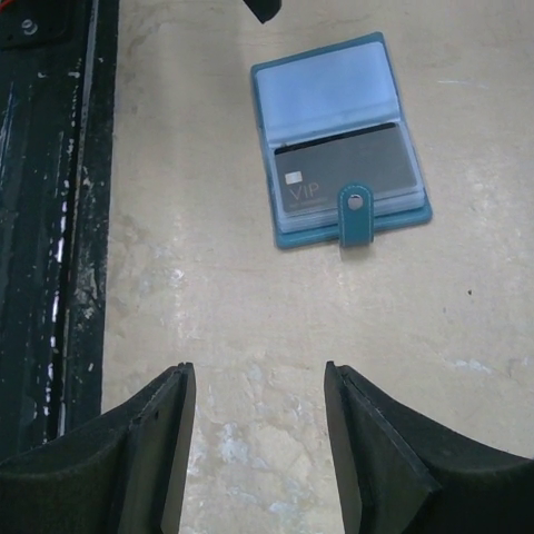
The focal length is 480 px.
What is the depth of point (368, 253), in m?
0.318
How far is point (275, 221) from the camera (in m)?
0.335
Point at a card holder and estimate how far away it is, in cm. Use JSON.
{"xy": [332, 100], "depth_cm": 35.0}
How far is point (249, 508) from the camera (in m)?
0.279
